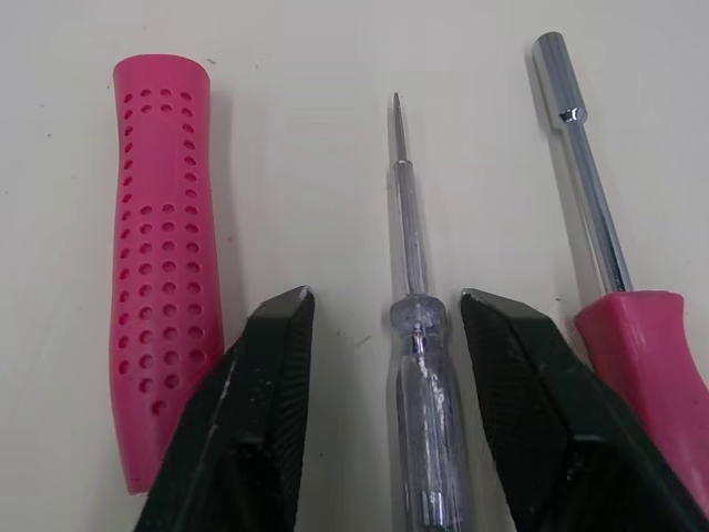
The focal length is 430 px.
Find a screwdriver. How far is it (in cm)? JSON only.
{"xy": [432, 443], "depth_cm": 8.7}
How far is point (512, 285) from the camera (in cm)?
10.6
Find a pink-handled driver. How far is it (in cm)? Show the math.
Position in the image: (166, 309)
Edge pixels: (113, 273), (217, 273)
Span in the image = 217 - 113 = 104 px
Real span ≈ 2.1 cm
Depth = focal length × real span / span in the image = 430 × 2.1 / 104 = 8.7 cm
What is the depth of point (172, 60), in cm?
10.9
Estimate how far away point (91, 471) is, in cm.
8.6
